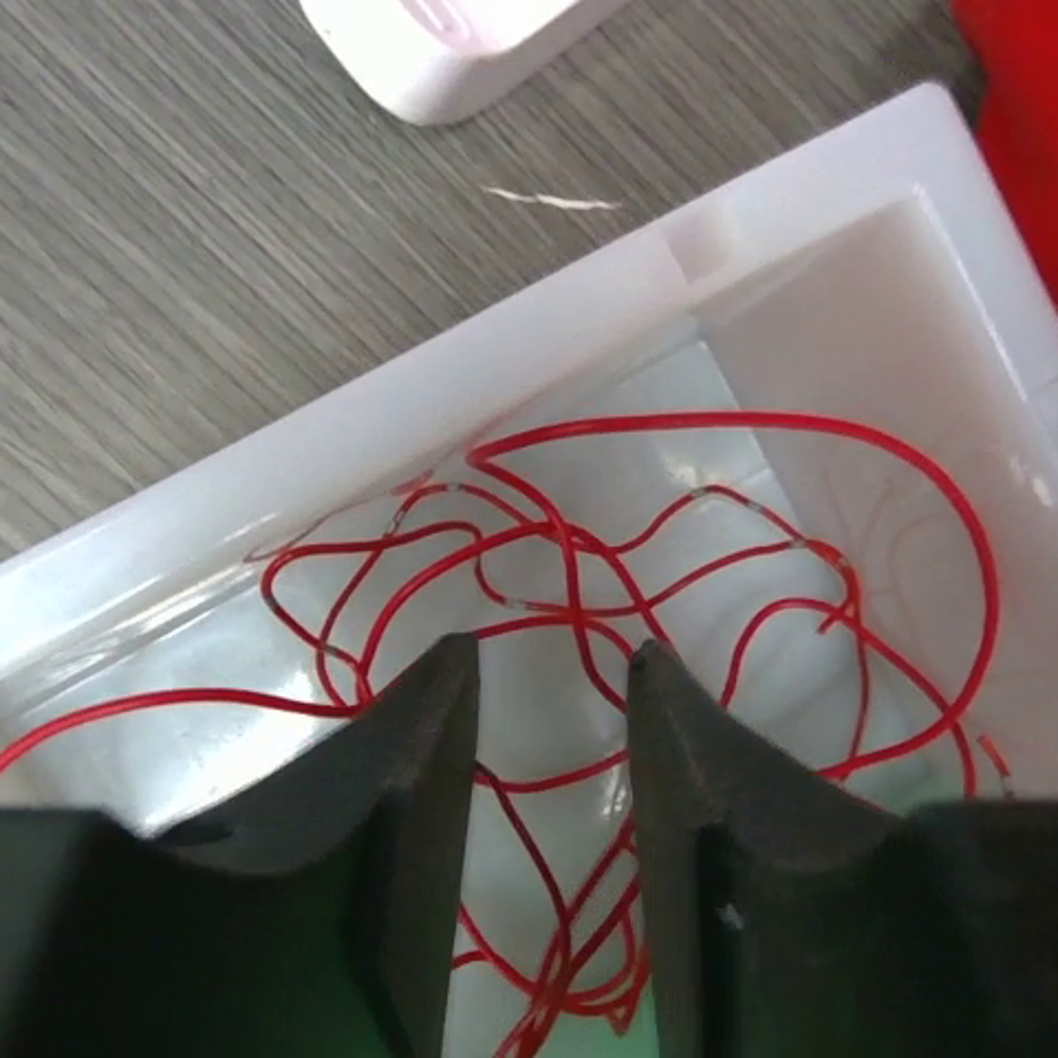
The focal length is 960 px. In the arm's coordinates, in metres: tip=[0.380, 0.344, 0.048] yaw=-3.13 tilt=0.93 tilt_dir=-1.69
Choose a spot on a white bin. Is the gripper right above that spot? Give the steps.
White bin: at (834, 296)
Where the gripper would land: (523, 645)
Gap right in the picture ≈ 0.035 m
Gap up in the picture ≈ 0.050 m
Picture right, in the arm's axes = (cos(yaw), sin(yaw)) = (cos(-3.13), sin(-3.13)) = (-1.000, -0.012)
Picture up, in the arm's axes = (-sin(yaw), cos(yaw)) = (0.012, -1.000)
Move = gap right · picture right + gap up · picture up = 0.035 · (-1.000, -0.012) + 0.050 · (0.012, -1.000) = (-0.034, -0.050) m
New position = tip + move = (0.380, 0.344) + (-0.034, -0.050) = (0.346, 0.294) m
Distance to move = √((-0.034)² + (-0.050)²) = 0.060 m
Lined up (within 0.02 m)? 0.060 ≥ 0.02, so no
